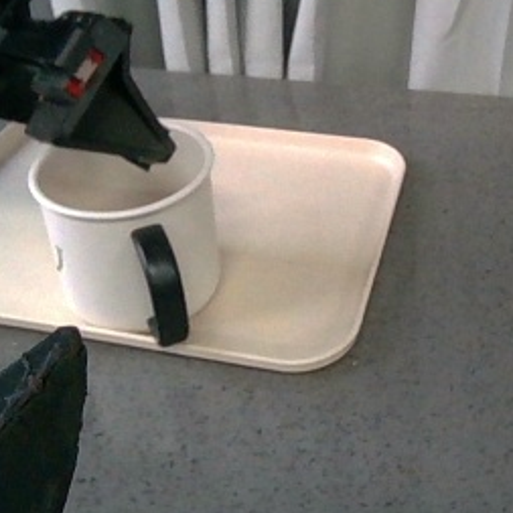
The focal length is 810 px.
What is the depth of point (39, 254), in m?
0.494
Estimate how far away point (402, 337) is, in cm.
43.4
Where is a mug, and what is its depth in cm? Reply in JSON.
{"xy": [132, 230], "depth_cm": 39.5}
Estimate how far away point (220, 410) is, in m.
0.392
